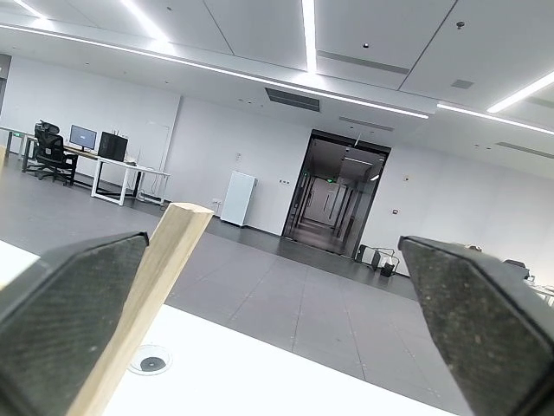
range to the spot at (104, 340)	8.4 centimeters
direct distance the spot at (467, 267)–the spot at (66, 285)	10.7 centimeters
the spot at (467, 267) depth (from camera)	7.3 centimeters
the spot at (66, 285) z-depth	6.7 centimeters
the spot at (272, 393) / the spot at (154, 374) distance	15.4 centimeters
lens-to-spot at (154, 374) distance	32.6 centimeters
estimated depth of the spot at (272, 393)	35.5 centimeters
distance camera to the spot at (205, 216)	19.6 centimeters
